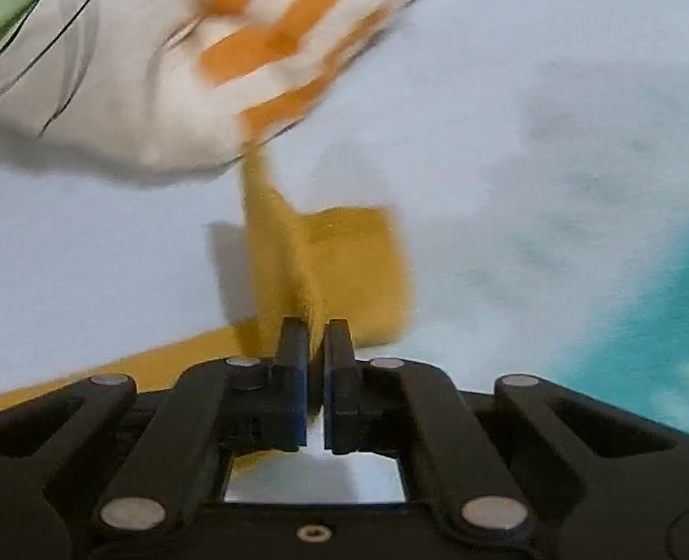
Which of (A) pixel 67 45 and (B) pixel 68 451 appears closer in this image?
(B) pixel 68 451

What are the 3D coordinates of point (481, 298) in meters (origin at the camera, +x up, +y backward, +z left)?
(-0.007, -0.205, -0.046)

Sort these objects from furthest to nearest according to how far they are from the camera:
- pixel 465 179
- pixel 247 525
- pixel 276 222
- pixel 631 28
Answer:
pixel 631 28
pixel 465 179
pixel 276 222
pixel 247 525

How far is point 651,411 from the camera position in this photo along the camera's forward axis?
17.7 cm

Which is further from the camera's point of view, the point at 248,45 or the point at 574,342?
the point at 248,45

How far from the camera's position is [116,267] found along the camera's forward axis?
0.746ft

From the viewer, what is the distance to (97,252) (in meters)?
0.231

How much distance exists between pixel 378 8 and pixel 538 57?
7.7 cm

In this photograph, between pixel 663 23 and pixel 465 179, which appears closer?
pixel 465 179

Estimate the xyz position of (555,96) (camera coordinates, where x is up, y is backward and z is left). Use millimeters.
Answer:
(77, -247, -92)

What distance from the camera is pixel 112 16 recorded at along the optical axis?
0.627 feet

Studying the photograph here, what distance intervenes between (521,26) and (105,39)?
19.2 cm

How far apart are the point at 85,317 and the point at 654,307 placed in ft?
0.669

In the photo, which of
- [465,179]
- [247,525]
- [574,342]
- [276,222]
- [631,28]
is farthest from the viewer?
[631,28]

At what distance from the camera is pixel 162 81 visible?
0.718 feet

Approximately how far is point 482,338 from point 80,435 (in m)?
0.147

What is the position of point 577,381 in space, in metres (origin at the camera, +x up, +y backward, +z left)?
(-0.034, -0.186, -0.074)

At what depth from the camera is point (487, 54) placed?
0.864 feet

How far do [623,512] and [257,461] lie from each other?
140 mm

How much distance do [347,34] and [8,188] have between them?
0.558 ft

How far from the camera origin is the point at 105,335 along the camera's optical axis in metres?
0.212

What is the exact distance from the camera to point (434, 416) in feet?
0.273

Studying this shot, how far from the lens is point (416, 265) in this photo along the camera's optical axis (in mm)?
213
